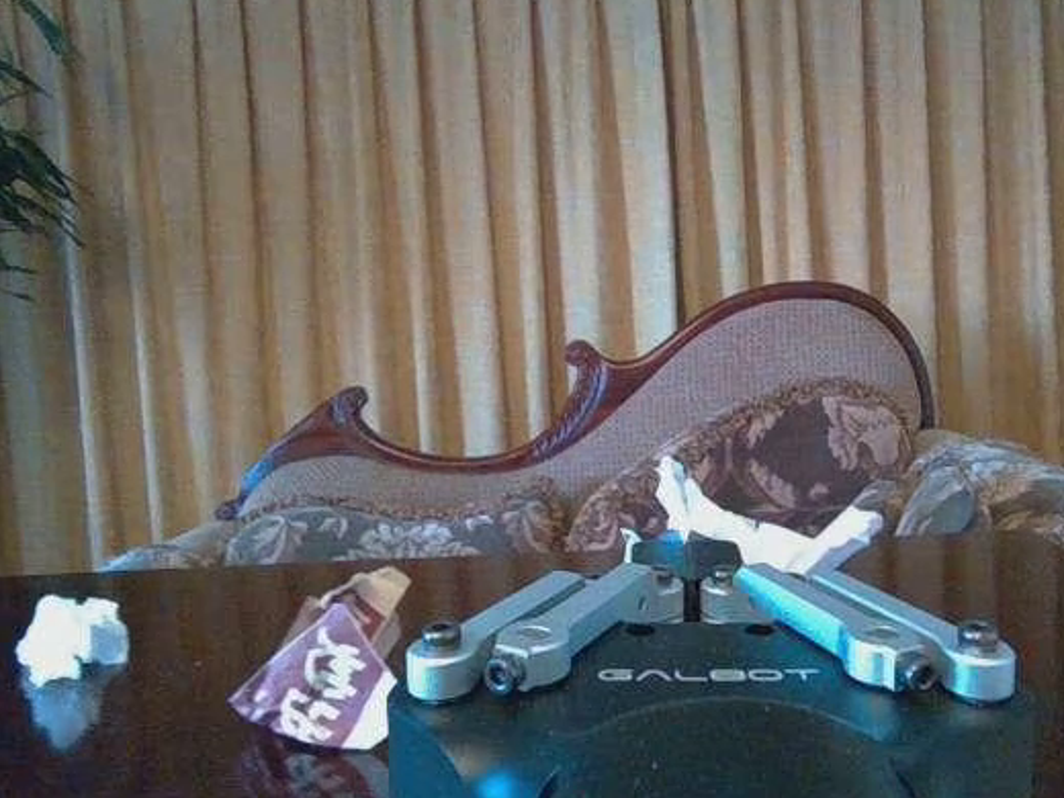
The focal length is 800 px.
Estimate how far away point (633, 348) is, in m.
2.415
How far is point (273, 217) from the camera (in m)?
2.439
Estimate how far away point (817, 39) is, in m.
2.406
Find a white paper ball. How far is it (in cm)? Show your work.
Position in the image: (70, 635)
Opposite edges: (60, 596), (79, 677)
Size in pixels = sqrt((79 - 60)**2 + (677 - 596)**2) = 83 px
Real size ~ 5.4 cm
Distance = focal length * real size / size in pixels = 800 * 5.4 / 83 = 52.0 cm
